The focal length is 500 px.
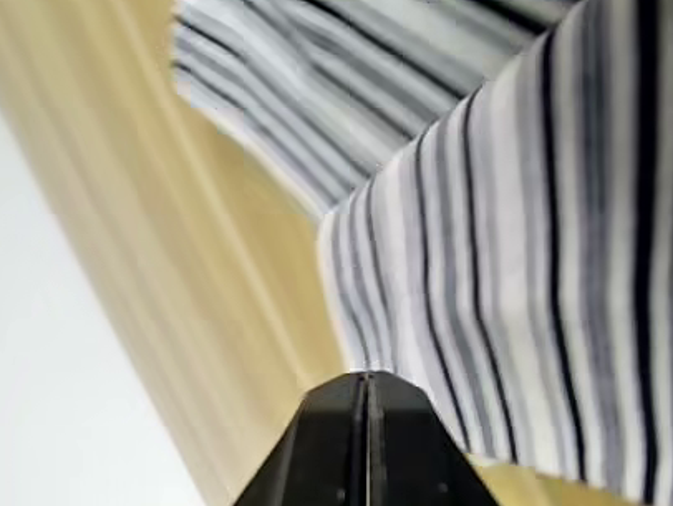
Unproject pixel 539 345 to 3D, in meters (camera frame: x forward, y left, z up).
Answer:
(0.138, -0.058, -0.026)

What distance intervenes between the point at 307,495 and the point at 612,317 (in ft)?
0.321

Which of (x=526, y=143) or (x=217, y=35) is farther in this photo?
(x=217, y=35)

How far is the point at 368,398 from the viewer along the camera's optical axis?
7.9cm

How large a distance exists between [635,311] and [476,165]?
2.16 inches

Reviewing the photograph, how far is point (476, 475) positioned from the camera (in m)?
0.061

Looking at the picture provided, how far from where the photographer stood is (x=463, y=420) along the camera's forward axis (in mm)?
166

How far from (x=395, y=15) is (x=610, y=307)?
0.327 feet

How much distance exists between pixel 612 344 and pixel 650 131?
0.051 m

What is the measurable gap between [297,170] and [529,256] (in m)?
0.110

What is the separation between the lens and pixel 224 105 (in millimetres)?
242

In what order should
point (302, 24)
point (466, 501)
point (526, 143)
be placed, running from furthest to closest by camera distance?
point (302, 24), point (526, 143), point (466, 501)

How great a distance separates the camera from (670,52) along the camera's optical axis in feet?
0.333

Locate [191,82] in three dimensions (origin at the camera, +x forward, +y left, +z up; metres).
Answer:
(0.259, 0.069, 0.080)

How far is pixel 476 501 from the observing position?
5.7cm

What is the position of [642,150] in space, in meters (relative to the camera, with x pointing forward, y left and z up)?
(0.110, -0.066, 0.022)

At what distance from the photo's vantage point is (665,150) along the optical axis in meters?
0.107

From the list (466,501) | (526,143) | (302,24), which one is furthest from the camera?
(302,24)

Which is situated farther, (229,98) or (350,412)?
(229,98)

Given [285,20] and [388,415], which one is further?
[285,20]

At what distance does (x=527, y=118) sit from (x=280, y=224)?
0.431 ft

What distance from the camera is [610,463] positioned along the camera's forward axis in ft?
0.438

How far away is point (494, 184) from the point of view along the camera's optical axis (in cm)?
13.6
